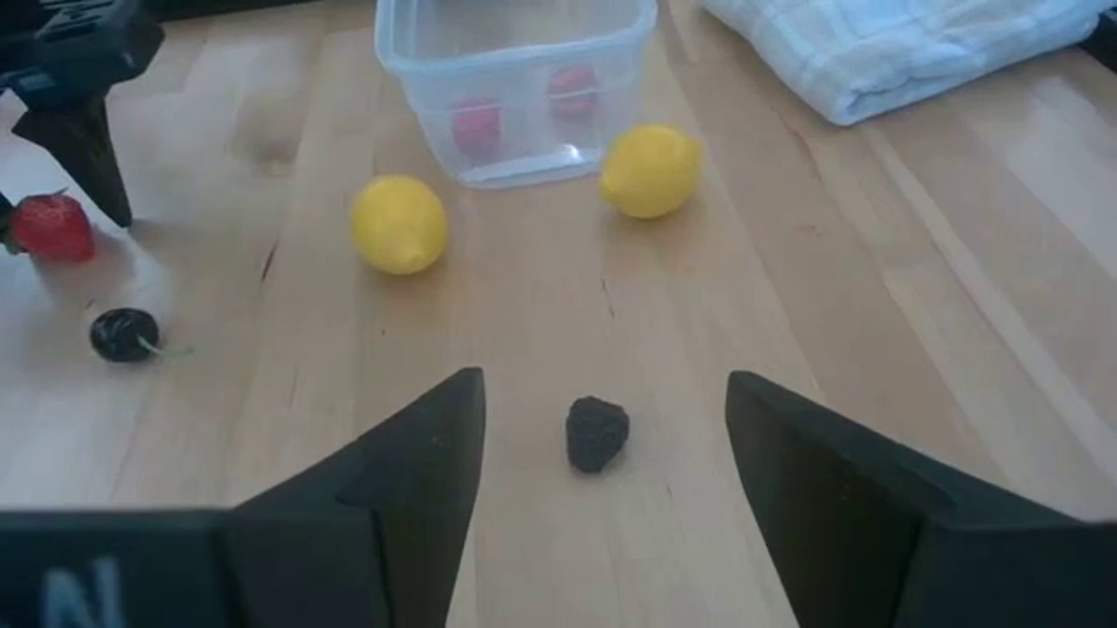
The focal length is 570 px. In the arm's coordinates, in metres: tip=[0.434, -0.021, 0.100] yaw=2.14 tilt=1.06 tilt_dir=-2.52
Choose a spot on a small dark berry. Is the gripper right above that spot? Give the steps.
Small dark berry: pixel (596, 433)
Going straight down, the gripper lands at: (620, 571)
Offset right in the picture ≈ -0.006 m
Offset up in the picture ≈ 0.044 m
Picture right, in the arm's axes = (cos(yaw), sin(yaw)) = (cos(2.14), sin(2.14)) = (-0.539, 0.842)
Picture up, in the arm's axes = (-sin(yaw), cos(yaw)) = (-0.842, -0.539)
Move = offset right · picture right + offset up · picture up = -0.006 · (-0.539, 0.842) + 0.044 · (-0.842, -0.539) = (-0.034, -0.029) m
Target = tip + move = (0.434, -0.021) + (-0.034, -0.029) = (0.400, -0.050) m
Length of the move = √((-0.034)² + (-0.029)²) = 0.045 m
Lined up (within 0.02 m)? 0.045 ≥ 0.02, so no
